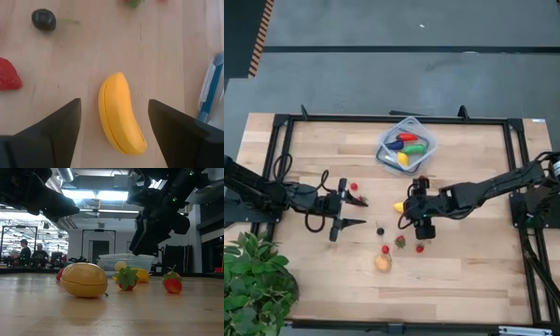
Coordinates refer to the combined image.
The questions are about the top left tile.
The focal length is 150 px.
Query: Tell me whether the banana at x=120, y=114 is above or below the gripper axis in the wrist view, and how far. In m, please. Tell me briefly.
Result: Move 0.03 metres down.
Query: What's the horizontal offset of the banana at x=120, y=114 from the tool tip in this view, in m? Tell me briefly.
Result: Probably 0.01 metres to the right.
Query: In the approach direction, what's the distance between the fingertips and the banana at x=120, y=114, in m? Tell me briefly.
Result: Approx. 0.04 metres.
